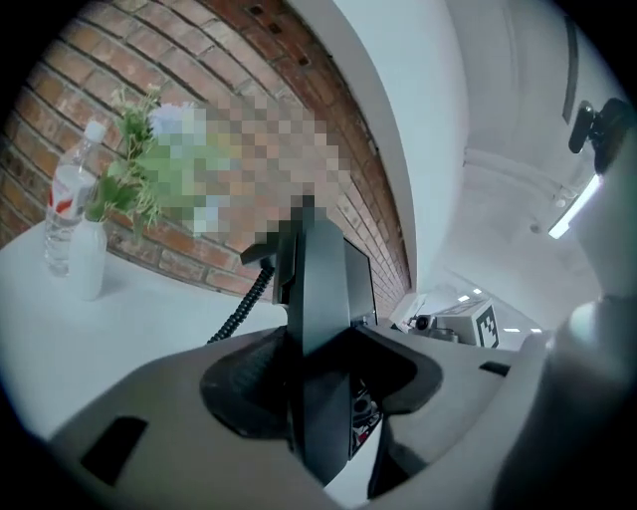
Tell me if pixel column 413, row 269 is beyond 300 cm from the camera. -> no
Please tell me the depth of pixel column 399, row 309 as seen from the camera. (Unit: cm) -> about 238.2 cm
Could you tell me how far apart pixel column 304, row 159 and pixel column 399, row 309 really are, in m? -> about 2.771 m
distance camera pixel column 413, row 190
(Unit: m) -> about 0.551 m
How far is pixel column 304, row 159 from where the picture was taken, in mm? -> about 371 mm
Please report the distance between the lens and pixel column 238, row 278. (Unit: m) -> about 0.404 m
